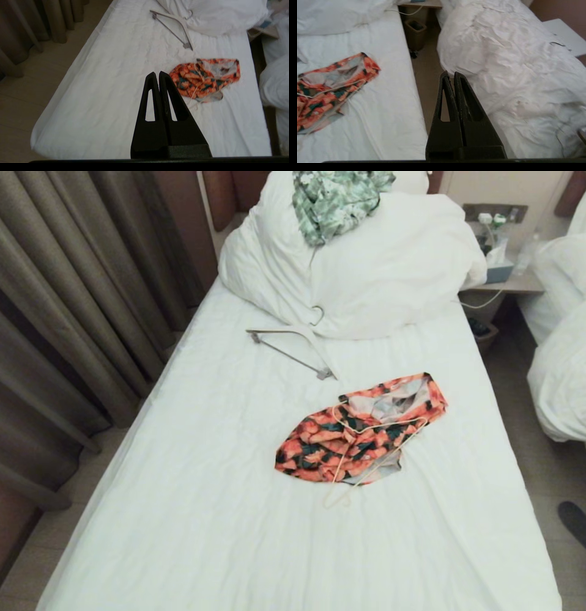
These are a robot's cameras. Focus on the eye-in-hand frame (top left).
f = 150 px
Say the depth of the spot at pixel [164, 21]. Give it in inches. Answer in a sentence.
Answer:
Seen from the camera, the spot at pixel [164, 21] lies at a depth of 43.2 inches.
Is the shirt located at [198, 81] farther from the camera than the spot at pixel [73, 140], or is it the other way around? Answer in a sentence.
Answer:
Comparing the spot at pixel [73, 140] and the shirt located at [198, 81], the more distant object is the shirt located at [198, 81].
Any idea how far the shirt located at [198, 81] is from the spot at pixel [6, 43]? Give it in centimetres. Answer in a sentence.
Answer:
The segment joining the shirt located at [198, 81] and the spot at pixel [6, 43] has a length of 136.9 centimetres.
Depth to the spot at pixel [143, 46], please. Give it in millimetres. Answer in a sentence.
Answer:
The spot at pixel [143, 46] lies at roughly 927 millimetres from the camera.
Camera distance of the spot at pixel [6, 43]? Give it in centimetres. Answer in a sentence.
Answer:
The camera sees the spot at pixel [6, 43] at a depth of 106.8 centimetres.
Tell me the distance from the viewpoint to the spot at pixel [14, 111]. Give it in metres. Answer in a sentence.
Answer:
The spot at pixel [14, 111] is at a depth of 1.092 metres.
